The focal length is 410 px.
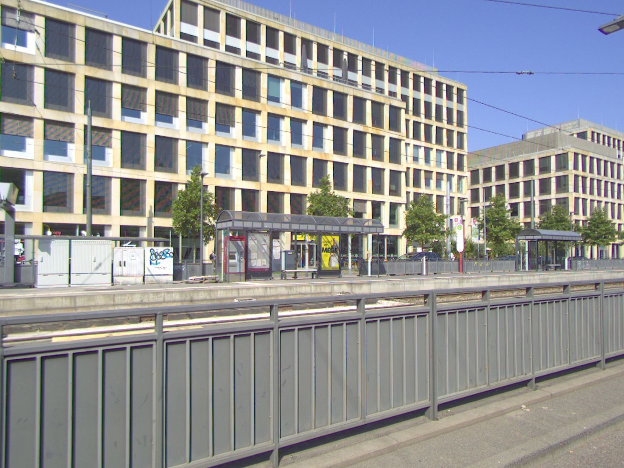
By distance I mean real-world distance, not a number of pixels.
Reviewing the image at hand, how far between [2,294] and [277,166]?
32406 millimetres

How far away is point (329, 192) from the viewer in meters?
36.2

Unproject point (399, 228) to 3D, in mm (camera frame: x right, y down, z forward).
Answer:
(10400, -577, 50619)

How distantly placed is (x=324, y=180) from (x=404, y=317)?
29.5m

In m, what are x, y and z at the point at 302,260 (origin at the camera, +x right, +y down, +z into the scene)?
(-0.49, 1.26, 20.72)

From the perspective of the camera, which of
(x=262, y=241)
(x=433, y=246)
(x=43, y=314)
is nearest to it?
(x=43, y=314)

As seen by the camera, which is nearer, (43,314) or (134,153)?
(43,314)

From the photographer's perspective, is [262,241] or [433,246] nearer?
[262,241]

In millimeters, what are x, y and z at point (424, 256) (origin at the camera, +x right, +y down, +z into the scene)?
(6432, 1255, 24374)

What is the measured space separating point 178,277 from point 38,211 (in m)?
18.7

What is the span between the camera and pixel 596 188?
267 feet

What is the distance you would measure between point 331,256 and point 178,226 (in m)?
12.6

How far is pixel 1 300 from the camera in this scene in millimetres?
10037

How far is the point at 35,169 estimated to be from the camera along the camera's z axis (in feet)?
94.7

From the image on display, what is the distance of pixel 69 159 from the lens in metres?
30.5

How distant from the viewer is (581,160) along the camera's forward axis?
78.3 m

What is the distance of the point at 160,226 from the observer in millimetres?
40236

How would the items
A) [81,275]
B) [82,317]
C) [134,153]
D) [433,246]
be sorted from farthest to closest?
[433,246]
[134,153]
[81,275]
[82,317]

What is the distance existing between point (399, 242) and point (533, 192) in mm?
42303

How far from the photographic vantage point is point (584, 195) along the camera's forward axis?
3069 inches

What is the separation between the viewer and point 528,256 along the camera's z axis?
32656mm

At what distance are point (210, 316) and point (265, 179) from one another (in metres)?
30.9

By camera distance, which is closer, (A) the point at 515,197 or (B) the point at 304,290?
(B) the point at 304,290
